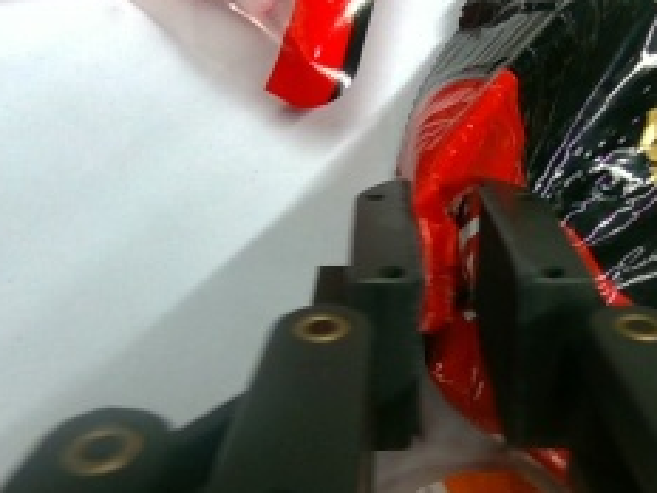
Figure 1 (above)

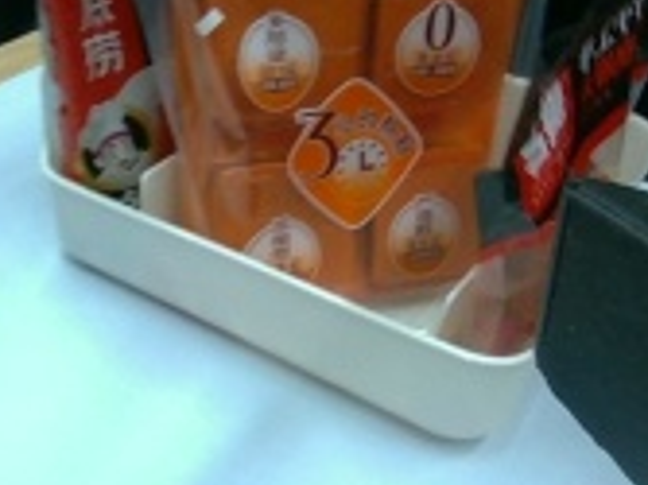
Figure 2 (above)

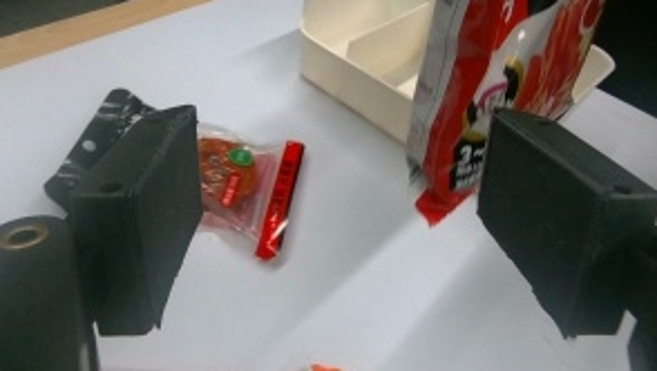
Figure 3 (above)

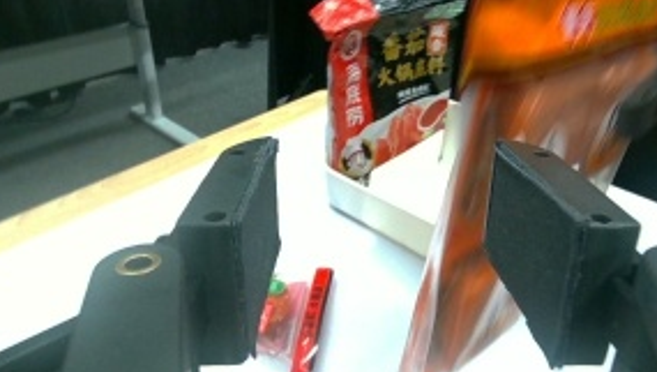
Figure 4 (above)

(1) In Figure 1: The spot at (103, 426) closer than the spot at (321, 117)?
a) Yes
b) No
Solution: a
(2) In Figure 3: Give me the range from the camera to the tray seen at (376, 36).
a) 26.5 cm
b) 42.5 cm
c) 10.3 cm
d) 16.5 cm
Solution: b
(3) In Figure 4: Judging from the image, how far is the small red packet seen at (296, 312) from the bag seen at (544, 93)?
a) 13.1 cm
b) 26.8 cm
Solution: b
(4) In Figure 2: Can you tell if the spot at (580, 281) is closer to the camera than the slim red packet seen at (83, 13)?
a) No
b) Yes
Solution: b
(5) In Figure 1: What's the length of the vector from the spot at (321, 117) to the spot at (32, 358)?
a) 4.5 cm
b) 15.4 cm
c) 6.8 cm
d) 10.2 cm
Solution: c
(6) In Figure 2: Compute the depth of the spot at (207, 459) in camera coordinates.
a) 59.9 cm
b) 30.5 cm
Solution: b
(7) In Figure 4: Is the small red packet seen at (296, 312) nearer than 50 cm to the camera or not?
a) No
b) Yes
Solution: b
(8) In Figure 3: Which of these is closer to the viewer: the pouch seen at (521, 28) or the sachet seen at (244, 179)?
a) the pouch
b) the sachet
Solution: a
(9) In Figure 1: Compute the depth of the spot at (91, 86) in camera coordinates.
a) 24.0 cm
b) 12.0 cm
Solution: b
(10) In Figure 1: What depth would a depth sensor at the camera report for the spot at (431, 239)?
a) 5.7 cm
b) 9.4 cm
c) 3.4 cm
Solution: b
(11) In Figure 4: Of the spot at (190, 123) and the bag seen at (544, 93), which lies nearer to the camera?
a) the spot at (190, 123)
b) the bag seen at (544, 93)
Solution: b
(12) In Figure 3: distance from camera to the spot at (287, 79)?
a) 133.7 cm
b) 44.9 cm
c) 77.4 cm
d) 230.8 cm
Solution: b
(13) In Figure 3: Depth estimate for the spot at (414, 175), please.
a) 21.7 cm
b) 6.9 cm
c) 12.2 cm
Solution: a
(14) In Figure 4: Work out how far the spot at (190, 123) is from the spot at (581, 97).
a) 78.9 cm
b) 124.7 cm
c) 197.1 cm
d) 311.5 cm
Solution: c
